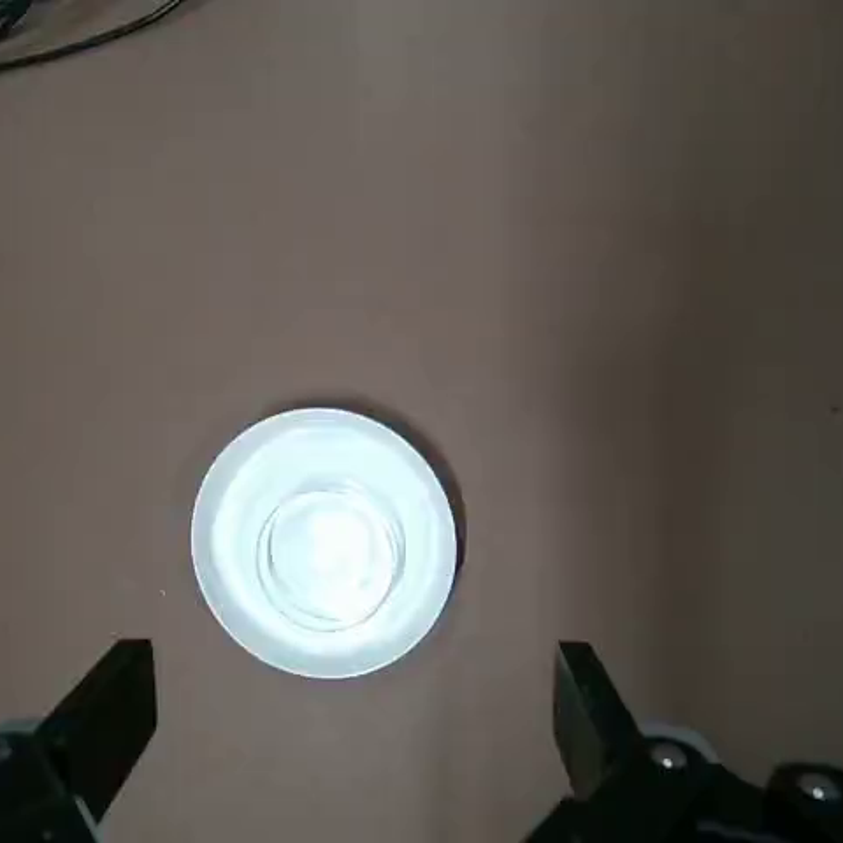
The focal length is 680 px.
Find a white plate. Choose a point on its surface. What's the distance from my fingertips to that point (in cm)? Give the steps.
Where the fingertips would meet: at (358, 652), depth ≈ 15.6 cm
White plate: at (324, 518), depth ≈ 47.3 cm
Ahead = object depth - fingertip depth = 47.3 - 15.6 = 31.7 cm
Right of the fingertips ≈ -4.1 cm
Down from the fingertips ≈ 1.0 cm
Distance = √(ahead² + right² + down²) = √(31.7² + (-4.1)² + 1.0²) = 32.0 cm
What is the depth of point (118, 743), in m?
0.124
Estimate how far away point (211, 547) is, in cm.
48.1
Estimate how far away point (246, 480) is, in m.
0.478
